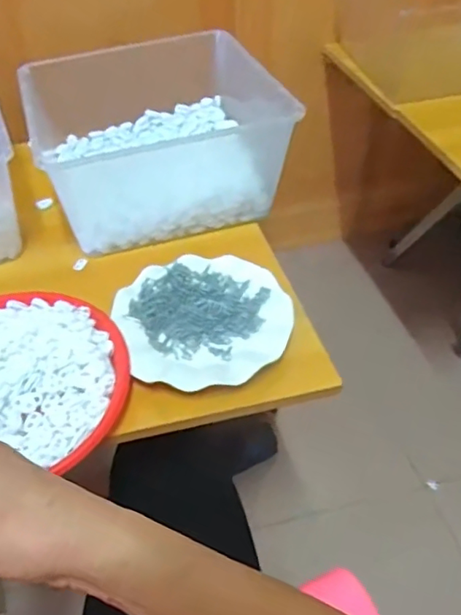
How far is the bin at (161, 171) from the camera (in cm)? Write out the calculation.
Endpoints: (33, 158), (305, 108)
Physical span ≈ 36.3 cm
Span in the image = √((305 − 33)² + (158 − 108)²) = 277 px
Focal length ≈ 560 px
Depth = focal length × physical span ÷ span in the image = 560 × 36.3 ÷ 277 = 73.4 cm
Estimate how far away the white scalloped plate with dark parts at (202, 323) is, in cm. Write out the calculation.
Endpoints: (111, 316), (294, 316)
Physical span ≈ 19.0 cm
Span in the image = 294 − 111 = 183 px
Depth = focal length × physical span ÷ span in the image = 560 × 19.0 ÷ 183 = 58.1 cm
